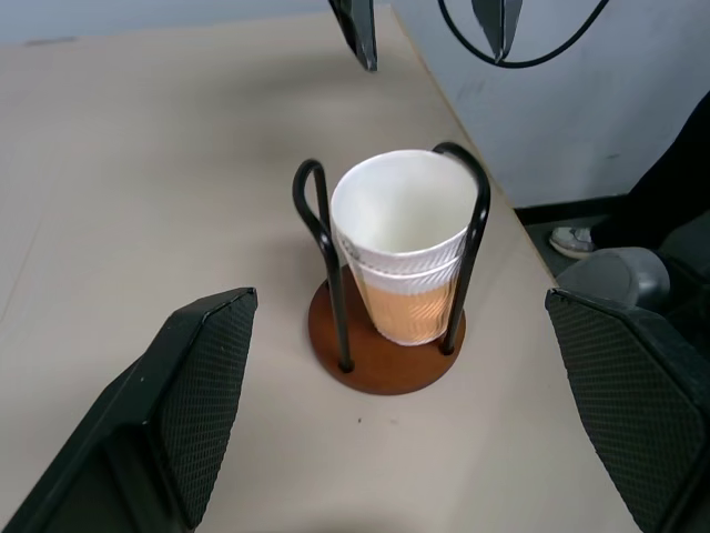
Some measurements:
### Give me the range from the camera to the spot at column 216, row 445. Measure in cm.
7.9 centimetres.

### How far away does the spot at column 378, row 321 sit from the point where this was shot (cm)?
25.4 centimetres.

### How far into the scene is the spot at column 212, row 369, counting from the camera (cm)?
7.7 centimetres.

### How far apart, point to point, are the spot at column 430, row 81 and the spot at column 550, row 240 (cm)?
88.2 centimetres.

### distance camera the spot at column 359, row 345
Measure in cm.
27.8 centimetres.

